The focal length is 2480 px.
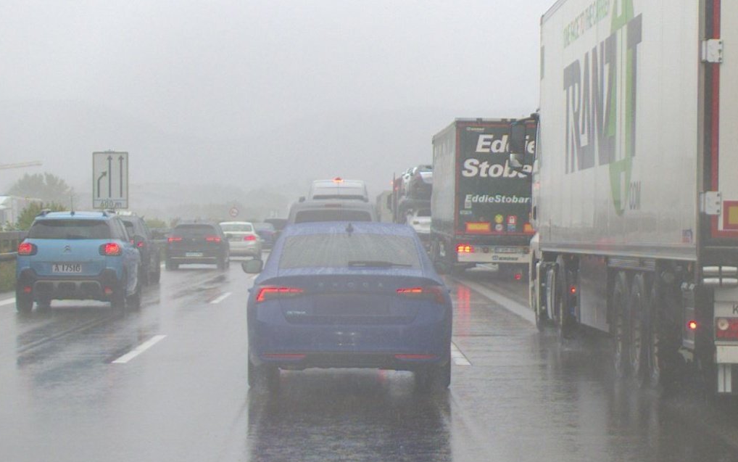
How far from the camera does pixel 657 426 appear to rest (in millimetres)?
16964

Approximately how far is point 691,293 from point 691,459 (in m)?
1.13

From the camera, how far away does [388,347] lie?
2022 cm

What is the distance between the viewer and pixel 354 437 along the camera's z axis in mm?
20304

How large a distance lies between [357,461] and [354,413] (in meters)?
0.39

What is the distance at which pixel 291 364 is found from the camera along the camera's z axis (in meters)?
20.3

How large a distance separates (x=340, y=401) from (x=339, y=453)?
1.41 ft

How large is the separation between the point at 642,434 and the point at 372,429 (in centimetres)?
377

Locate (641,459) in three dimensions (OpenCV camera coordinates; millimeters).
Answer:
(1865, 1549, 16963)

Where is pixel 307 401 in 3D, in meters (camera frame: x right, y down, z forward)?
(-0.50, 1.39, 20.37)

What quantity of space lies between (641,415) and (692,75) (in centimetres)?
234

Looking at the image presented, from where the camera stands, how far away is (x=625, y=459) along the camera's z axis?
16964 millimetres

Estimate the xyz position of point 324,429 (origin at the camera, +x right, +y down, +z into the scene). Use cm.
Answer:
(-37, 161, 2024)

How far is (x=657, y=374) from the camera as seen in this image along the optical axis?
1710cm

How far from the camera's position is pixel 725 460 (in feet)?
55.4

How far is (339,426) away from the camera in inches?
797

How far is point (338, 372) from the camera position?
66.5 feet

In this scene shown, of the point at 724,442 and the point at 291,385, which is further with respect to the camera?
the point at 291,385

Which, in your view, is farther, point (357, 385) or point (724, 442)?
point (357, 385)

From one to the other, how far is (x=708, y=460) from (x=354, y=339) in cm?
418
